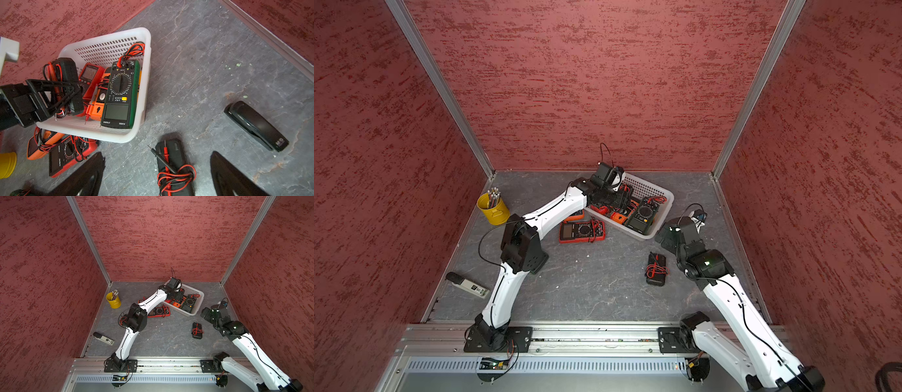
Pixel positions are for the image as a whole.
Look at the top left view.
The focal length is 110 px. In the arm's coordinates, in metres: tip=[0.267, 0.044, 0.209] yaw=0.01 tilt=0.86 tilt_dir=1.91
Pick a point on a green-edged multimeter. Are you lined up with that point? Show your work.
Green-edged multimeter: pixel (120, 95)
Where the gripper would land if lowered vertically: (184, 145)
Offset right in the image ≈ -0.138 m
Offset up in the image ≈ 0.110 m
Image right, in the arm's axes = (cos(yaw), sin(yaw)) = (cos(0.01), sin(0.01)) = (1.000, 0.010)
Image up, in the arm's axes = (-sin(yaw), cos(yaw)) = (-0.010, 1.000)
Move = offset right × image right + offset up × image up = -0.138 × (1.000, 0.010) + 0.110 × (-0.010, 1.000) = (-0.139, 0.109) m
New position = tip + move = (0.267, 0.044) + (-0.139, 0.109) = (0.128, 0.153) m
Distance to move = √((-0.139)² + 0.109²) = 0.177 m
Lined up (within 0.02 m)? 0.177 ≥ 0.02, so no
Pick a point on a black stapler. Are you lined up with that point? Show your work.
Black stapler: pixel (257, 125)
Where the gripper would land if lowered vertically: (184, 145)
Offset right in the image ≈ 0.138 m
Offset up in the image ≈ 0.037 m
Image right, in the arm's axes = (cos(yaw), sin(yaw)) = (cos(0.01), sin(0.01)) = (1.000, 0.010)
Image up, in the arm's axes = (-sin(yaw), cos(yaw)) = (-0.010, 1.000)
Move = offset right × image right + offset up × image up = 0.138 × (1.000, 0.010) + 0.037 × (-0.010, 1.000) = (0.138, 0.038) m
New position = tip + move = (0.267, 0.044) + (0.138, 0.038) = (0.405, 0.082) m
Distance to move = √(0.138² + 0.038²) = 0.143 m
Lined up (within 0.02 m)? 0.143 ≥ 0.02, so no
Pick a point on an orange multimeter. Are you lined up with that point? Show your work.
Orange multimeter: pixel (92, 108)
Where the gripper would land if lowered vertically: (184, 145)
Offset right in the image ≈ -0.253 m
Offset up in the image ≈ 0.091 m
Image right, in the arm's axes = (cos(yaw), sin(yaw)) = (cos(0.01), sin(0.01)) = (1.000, 0.010)
Image up, in the arm's axes = (-sin(yaw), cos(yaw)) = (-0.010, 1.000)
Move = offset right × image right + offset up × image up = -0.253 × (1.000, 0.010) + 0.091 × (-0.010, 1.000) = (-0.254, 0.088) m
New position = tip + move = (0.267, 0.044) + (-0.254, 0.088) = (0.013, 0.132) m
Distance to move = √((-0.254)² + 0.088²) = 0.269 m
Lined up (within 0.02 m)? 0.269 ≥ 0.02, so no
